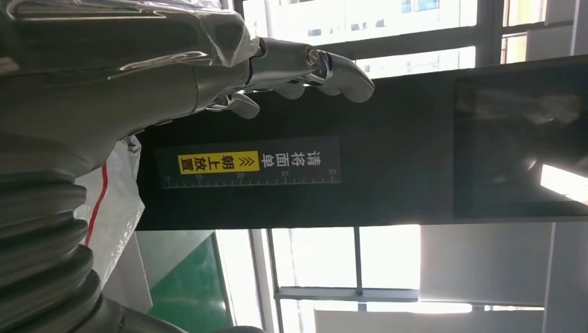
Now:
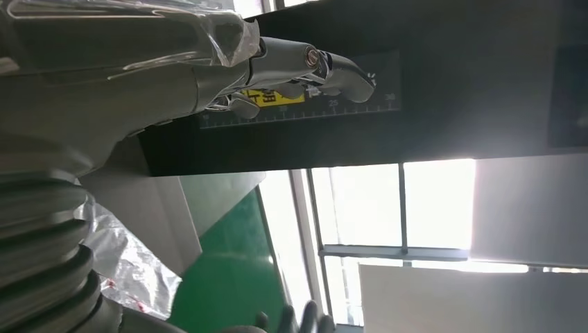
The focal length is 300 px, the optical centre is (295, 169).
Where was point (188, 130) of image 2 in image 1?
[150, 189]
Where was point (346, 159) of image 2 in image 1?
[295, 222]
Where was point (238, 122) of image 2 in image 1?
[199, 184]
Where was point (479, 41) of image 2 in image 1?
[400, 134]
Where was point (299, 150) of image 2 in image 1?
[254, 212]
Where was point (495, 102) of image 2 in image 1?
[414, 181]
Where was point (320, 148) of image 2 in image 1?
[273, 211]
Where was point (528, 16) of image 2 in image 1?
[433, 119]
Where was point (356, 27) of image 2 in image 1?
[305, 114]
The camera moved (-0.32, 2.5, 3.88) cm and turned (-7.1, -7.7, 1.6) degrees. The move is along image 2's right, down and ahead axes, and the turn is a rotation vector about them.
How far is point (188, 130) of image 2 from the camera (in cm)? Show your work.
In image 1: (150, 189)
Lens distortion: small
Corrected for the turn = (150, 189) rotated by (7.1, 7.7, -1.6) degrees = (197, 155)
Disparity in y = 155 - 130 = 25 px
Pixels from centre = 155 - 169 = -14 px
Depth = (focal length * move down - pixels from centre * move ahead) / disparity = (300 * 2.5 - (-14) * 3.88) / 25 = (750 - (-54.32)) / 25 = 804.32 / 25 = 32.2 cm
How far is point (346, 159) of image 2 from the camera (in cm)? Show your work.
In image 1: (295, 222)
Lens distortion: small
Corrected for the turn = (295, 222) rotated by (7.1, 7.7, -1.6) degrees = (336, 184)
Disparity in y = 184 - 159 = 25 px
Pixels from centre = 184 - 169 = 15 px
Depth = (focal length * move down - pixels from centre * move ahead) / disparity = (300 * 2.5 - 15 * 3.88) / 25 = (750 - 58.2) / 25 = 691.8 / 25 = 27.7 cm
